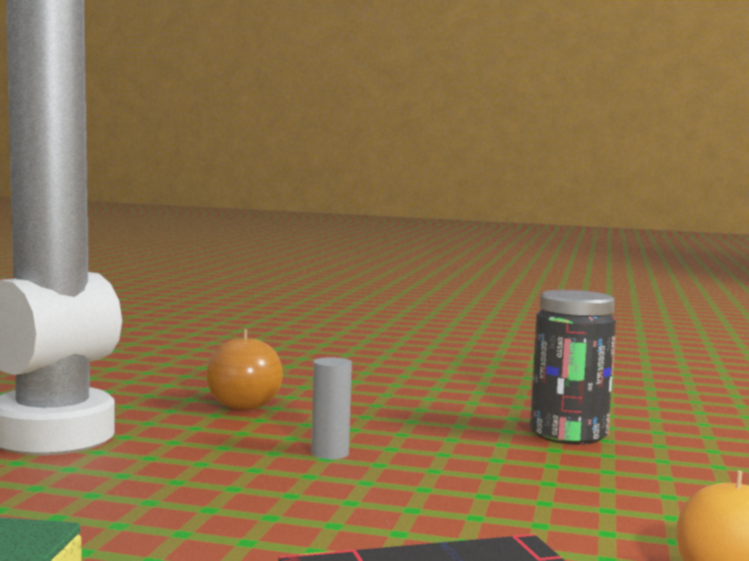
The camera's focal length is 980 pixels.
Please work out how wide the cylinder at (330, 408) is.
3.0 cm.
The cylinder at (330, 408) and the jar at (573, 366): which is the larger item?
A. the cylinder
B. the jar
B. the jar
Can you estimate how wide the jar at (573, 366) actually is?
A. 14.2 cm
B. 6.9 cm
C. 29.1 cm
B. 6.9 cm
